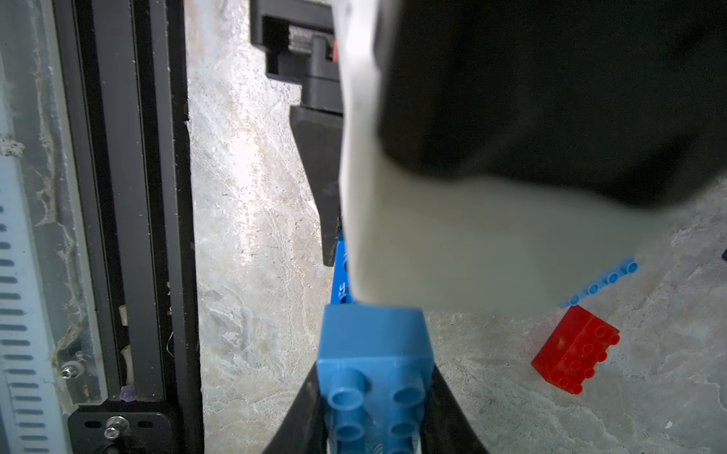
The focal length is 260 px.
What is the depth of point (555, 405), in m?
0.242
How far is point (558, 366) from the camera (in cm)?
20.6
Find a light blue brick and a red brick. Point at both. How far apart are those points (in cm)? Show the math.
Light blue brick: pixel (373, 345), depth ≈ 7.6 cm
Red brick: pixel (574, 350), depth ≈ 20.5 cm
Difference across the image ≈ 17.4 cm
Depth difference = 20.5 − 7.6 = 12.9 cm
Distance = √(difference across the image² + depth difference²) = √(17.4² + 12.9²) = 21.7 cm
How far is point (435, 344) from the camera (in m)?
0.212
